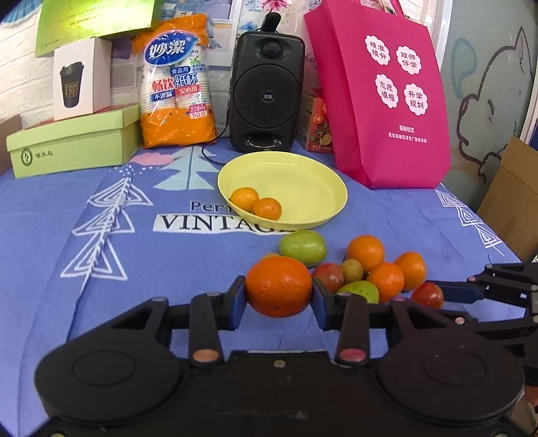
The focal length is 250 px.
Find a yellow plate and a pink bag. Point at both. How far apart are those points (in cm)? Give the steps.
Yellow plate: at (302, 175), depth ~ 42.9 cm
Pink bag: at (386, 94), depth ~ 42.2 cm
Offset in the image plane ~ 24.7 cm
Depth offset = 42.9 - 42.2 = 0.7 cm
Distance = sqrt(offset in the image plane**2 + depth offset**2) = sqrt(24.7**2 + 0.7**2) = 24.7 cm
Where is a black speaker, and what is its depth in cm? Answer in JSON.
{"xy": [265, 91], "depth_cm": 41.4}
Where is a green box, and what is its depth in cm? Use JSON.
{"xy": [74, 145], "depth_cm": 32.4}
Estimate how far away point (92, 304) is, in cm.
17.7
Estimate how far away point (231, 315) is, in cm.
9.8
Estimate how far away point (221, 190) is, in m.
0.335
